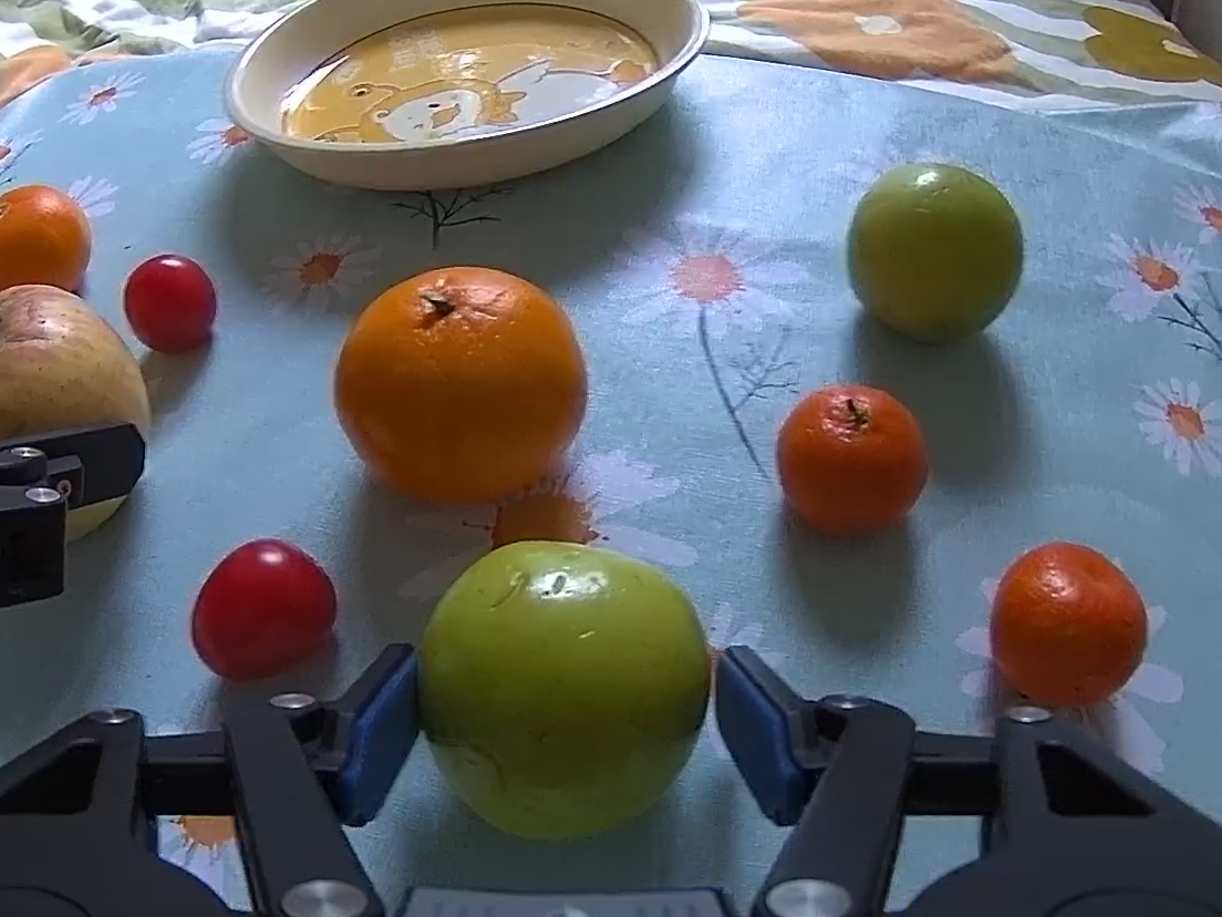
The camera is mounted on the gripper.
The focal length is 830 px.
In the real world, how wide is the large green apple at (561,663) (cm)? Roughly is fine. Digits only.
4
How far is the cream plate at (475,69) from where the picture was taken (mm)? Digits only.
327
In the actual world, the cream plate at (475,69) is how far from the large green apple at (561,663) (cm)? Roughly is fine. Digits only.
29
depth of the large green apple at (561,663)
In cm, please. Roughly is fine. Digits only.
12
